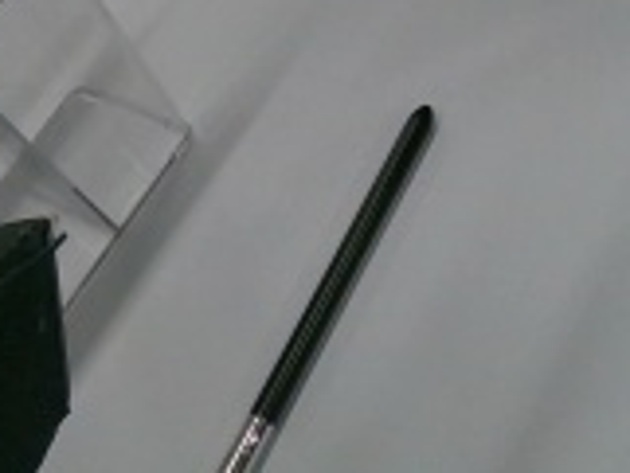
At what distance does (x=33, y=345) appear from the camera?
8.9cm

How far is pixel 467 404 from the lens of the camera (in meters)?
0.209

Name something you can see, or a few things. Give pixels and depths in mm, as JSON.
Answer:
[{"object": "brush", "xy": [315, 326], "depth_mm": 227}]

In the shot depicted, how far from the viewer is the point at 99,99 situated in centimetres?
23.7

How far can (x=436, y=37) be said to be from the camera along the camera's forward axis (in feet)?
0.871

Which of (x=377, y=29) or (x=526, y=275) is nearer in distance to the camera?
(x=526, y=275)

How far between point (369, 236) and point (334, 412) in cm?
5.0

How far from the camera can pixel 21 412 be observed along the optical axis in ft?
0.285

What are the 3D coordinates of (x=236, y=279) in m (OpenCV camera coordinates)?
(-0.022, 0.012, 0.245)

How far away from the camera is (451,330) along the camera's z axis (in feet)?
0.719

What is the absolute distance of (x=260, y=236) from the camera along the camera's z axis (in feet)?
0.819

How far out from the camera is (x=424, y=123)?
247 mm

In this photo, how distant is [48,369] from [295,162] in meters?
0.172

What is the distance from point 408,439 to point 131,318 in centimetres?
9.1

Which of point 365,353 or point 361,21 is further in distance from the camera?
point 361,21

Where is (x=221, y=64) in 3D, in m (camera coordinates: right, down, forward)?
(-0.032, -0.059, 0.288)

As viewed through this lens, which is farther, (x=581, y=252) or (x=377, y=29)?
(x=377, y=29)

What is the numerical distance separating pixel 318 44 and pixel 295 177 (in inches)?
2.03
